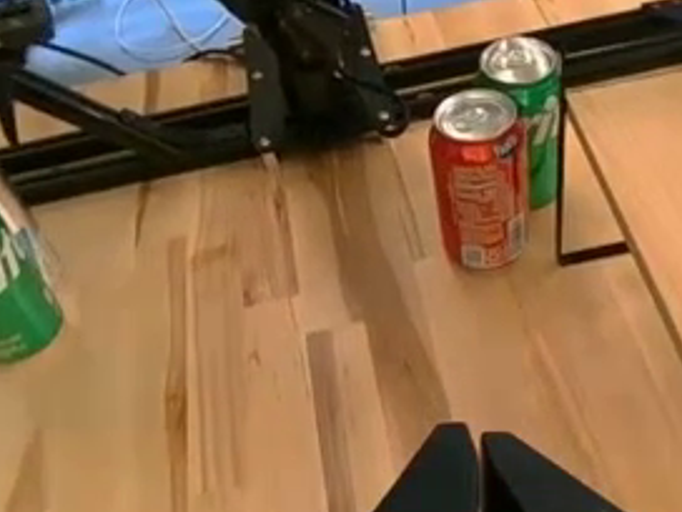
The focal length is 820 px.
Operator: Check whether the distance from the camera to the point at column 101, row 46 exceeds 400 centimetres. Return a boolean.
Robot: false
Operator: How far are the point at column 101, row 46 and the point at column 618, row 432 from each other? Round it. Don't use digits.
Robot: two hundred fifty centimetres
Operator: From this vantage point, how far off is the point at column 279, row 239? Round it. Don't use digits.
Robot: sixty-seven centimetres
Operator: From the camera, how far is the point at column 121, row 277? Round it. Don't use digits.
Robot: sixty-seven centimetres
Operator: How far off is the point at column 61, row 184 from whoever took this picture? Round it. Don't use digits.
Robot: seventy-six centimetres
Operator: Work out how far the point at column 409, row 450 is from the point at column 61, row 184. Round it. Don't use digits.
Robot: forty-three centimetres
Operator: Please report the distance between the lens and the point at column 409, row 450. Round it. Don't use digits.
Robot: fifty-one centimetres
